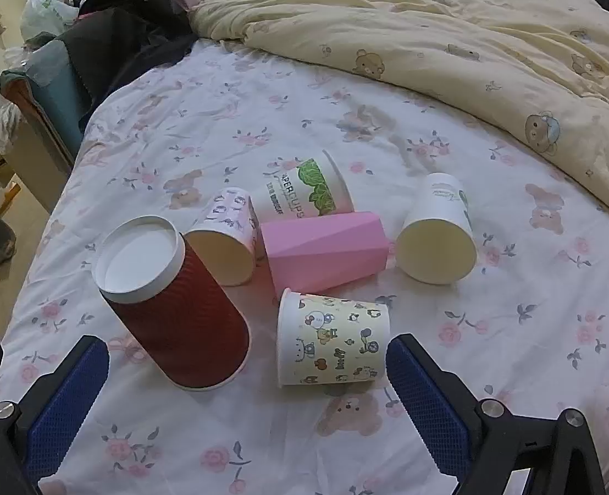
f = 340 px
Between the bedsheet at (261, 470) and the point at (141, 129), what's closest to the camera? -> The bedsheet at (261, 470).
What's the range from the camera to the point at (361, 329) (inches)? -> 8.1 inches.
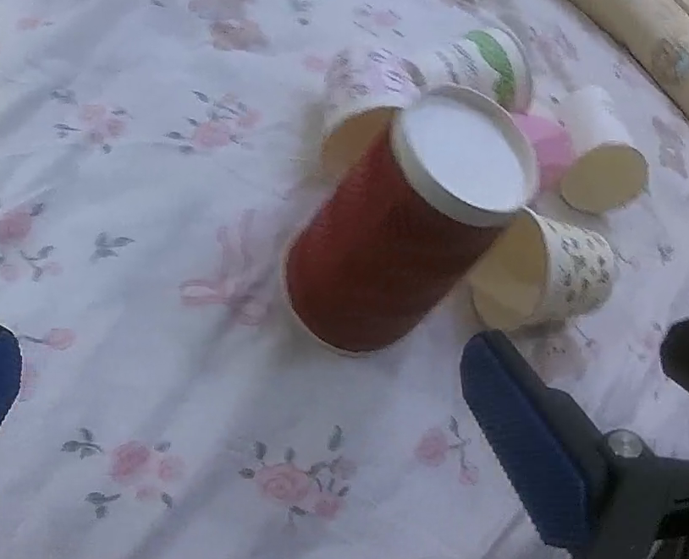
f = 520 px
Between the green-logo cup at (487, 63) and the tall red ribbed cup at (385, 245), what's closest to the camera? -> The tall red ribbed cup.
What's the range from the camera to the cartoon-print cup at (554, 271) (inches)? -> 10.1 inches.
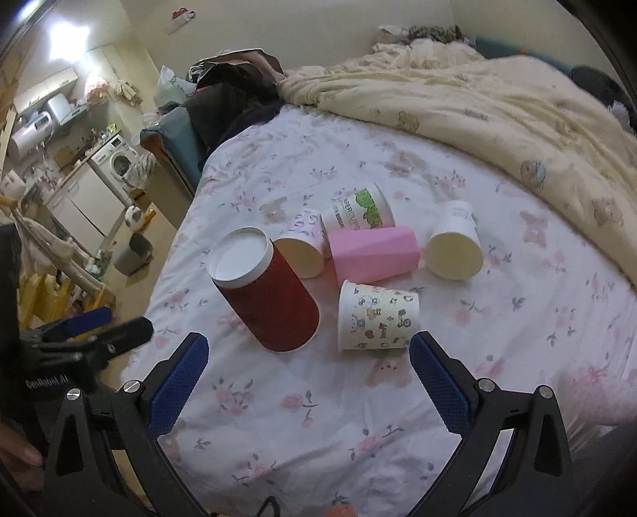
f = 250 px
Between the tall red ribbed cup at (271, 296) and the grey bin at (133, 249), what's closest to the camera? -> The tall red ribbed cup.
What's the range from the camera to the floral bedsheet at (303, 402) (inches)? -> 8.6 inches.
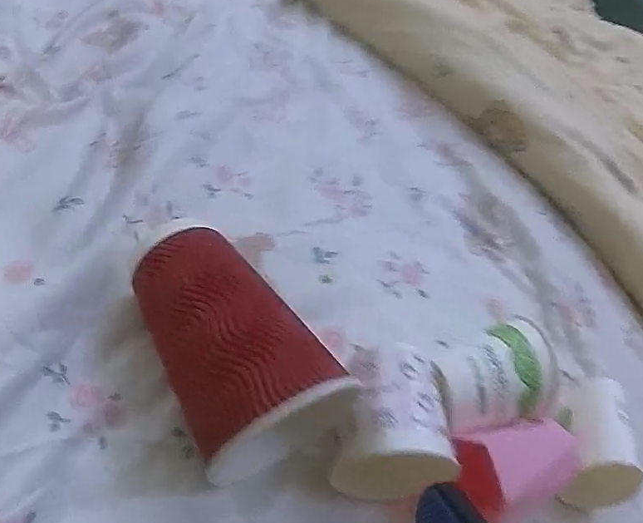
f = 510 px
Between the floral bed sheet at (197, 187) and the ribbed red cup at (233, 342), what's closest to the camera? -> The ribbed red cup.
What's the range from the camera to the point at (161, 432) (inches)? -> 9.9 inches.
